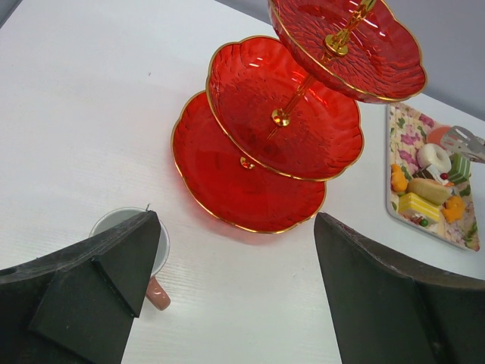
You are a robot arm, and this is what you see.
how far do the fingers have to go forward to get to the red translucent tiered stand at (271, 130)
(in centimeters)
18.5 centimetres.
Is the red translucent tiered stand at (271, 130) sitting left or right of the fingertips?
Right.
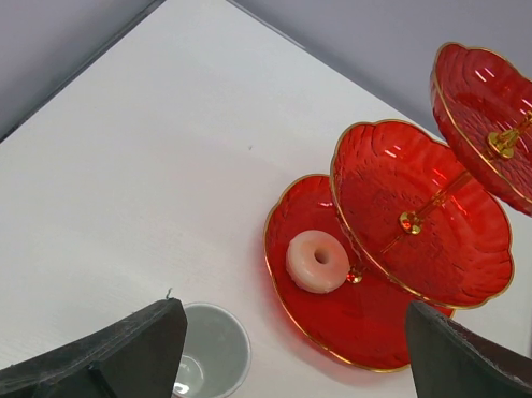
how far do the fingers have to go forward to get to the pink doughnut at (318, 267)
(in centimeters)
18.2 centimetres.
Is the pink doughnut at (318, 267) sitting left or right of the fingertips?
Right.
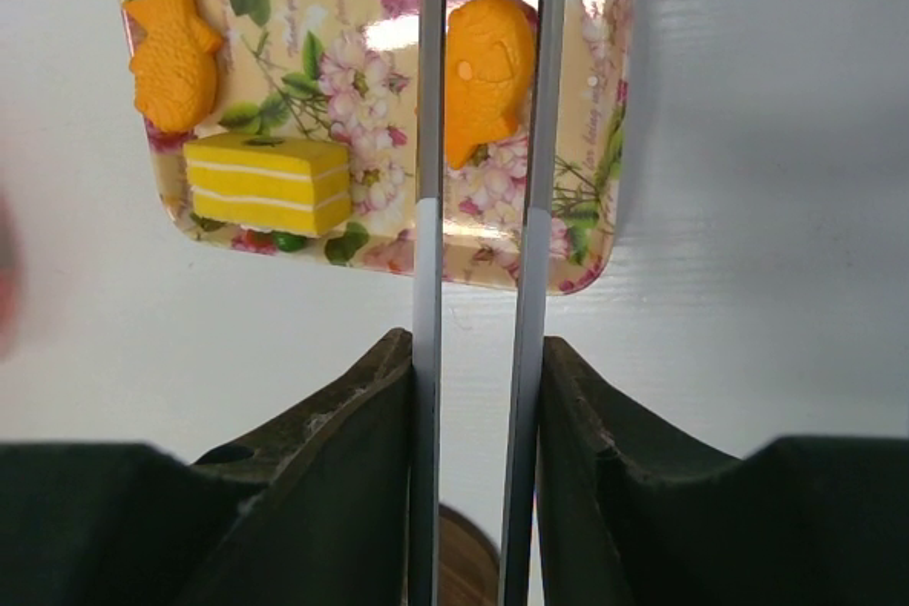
how far do the fingers have to go forward to get to the fish-shaped cake at (175, 68)
(in centimeters)
14.1 centimetres.
Is the yellow cake at (270, 183) sitting left or right of the fingertips?
Left.
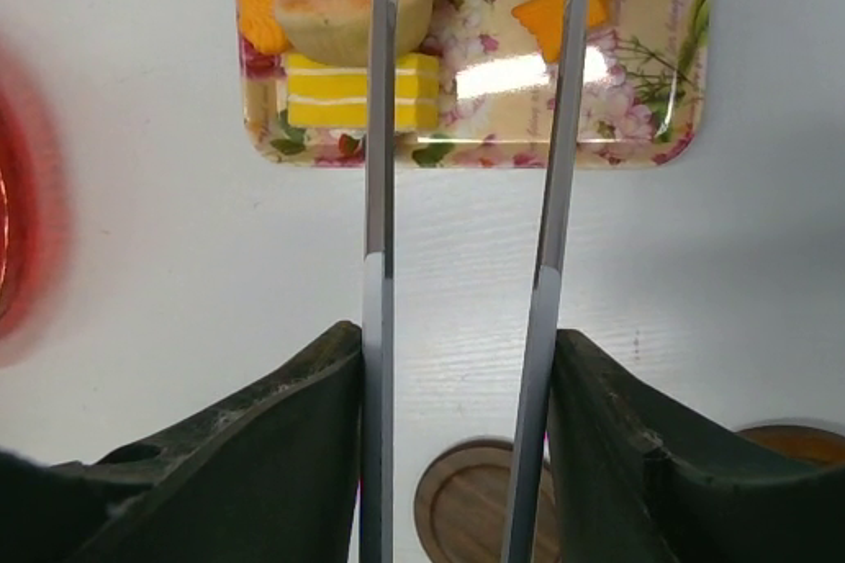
how far do the fingers have to go forward to get to the flowered tray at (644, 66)
(in centimeters)
15.3 centimetres.
Is the flowered tray sitting left or right of the fingertips?
Right.
